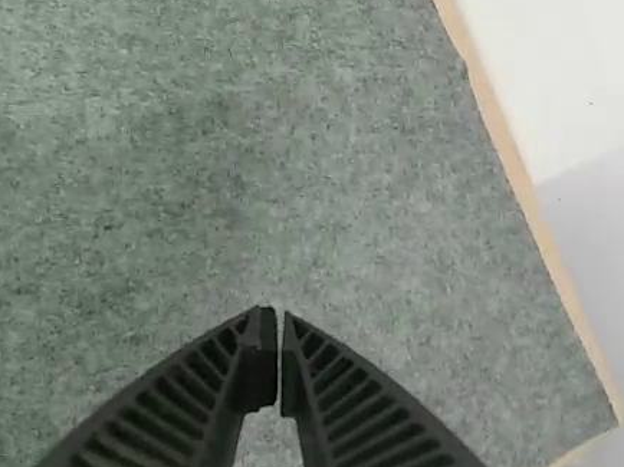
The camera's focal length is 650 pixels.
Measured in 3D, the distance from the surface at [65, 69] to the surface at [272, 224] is 15 cm.
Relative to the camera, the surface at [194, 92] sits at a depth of 40 cm.
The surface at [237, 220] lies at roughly 39 cm from the camera.
